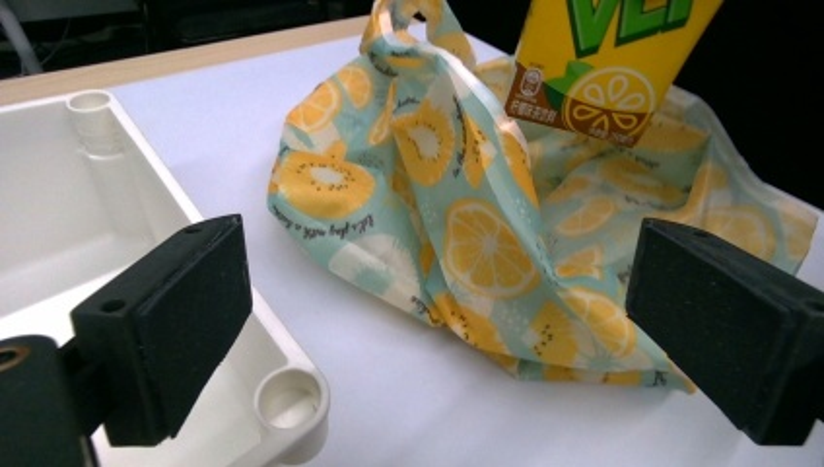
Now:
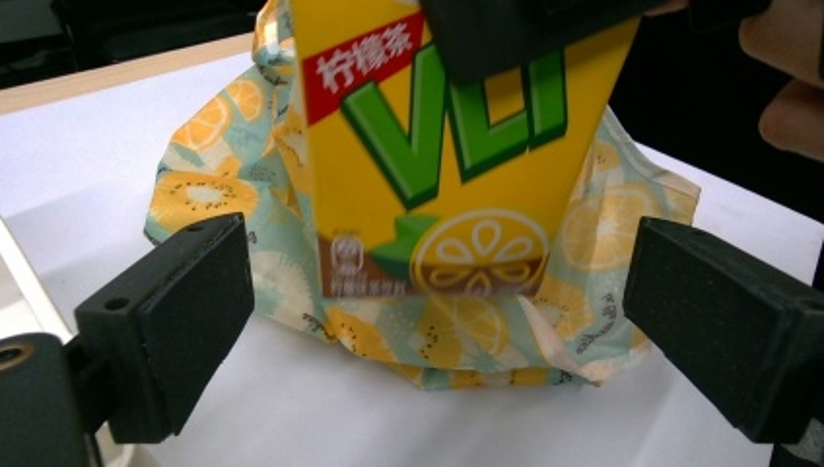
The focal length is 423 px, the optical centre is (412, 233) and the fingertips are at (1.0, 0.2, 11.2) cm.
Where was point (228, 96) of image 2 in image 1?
[338, 81]
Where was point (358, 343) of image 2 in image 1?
[470, 332]
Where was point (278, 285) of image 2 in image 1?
[390, 267]
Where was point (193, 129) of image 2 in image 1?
[306, 111]
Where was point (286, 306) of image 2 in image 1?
[396, 288]
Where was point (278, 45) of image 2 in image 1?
[395, 35]
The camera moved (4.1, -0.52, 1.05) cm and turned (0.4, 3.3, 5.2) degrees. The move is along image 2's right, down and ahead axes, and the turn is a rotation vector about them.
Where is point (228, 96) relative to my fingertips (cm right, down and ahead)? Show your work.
Same point in image 1: (338, 81)
Lens distortion: small
With the camera's turn undone = (338, 81) rotated by (-0.4, -3.3, -5.2) degrees = (299, 91)
Shift in x = 299 − 228 = 71 px
Pixels from centre = 299 − 412 = -113 px
Depth = (focal length × move right − pixels from centre × move ahead) / shift = (423 × 4.1 − (-113) × 1.05) / 71 = (1734.3 − (-118.65)) / 71 = 1852.95 / 71 = 26.1 cm
Right of the camera = (x − centre x) × depth / focal length = (228 − 412) × 26.1 / 423 = -11.4 cm
Down from the camera = (y − centre y) × depth / focal length = (96 − 233) × 26.1 / 423 = -8.5 cm
Offset = (right, down, depth) − fingertips = (-11.4, -8.5, 26.1) − (1.0, 0.2, 11.2) = (-12.4, -8.7, 14.9) cm
Would the fingertips close on that exact spot? no
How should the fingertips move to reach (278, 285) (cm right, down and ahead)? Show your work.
Same point in image 1: (390, 267)
Lens distortion: small
With the camera's turn undone = (390, 267) rotated by (-0.4, -3.3, -5.2) degrees = (369, 273)
Shift in x = 369 − 278 = 91 px
Pixels from centre = 369 − 412 = -43 px
Depth = (focal length × move right − pixels from centre × move ahead) / shift = (423 × 4.1 − (-43) × 1.05) / 91 = (1734.3 − (-45.15)) / 91 = 1779.45 / 91 = 19.6 cm
Right of the camera = (x − centre x) × depth / focal length = (278 − 412) × 19.6 / 423 = -6.2 cm
Down from the camera = (y − centre y) × depth / focal length = (285 − 233) × 19.6 / 423 = 2.4 cm
Offset = (right, down, depth) − fingertips = (-6.2, 2.4, 19.6) − (1.0, 0.2, 11.2) = (-7.2, 2.2, 8.4) cm
Would the fingertips close on that exact spot? no
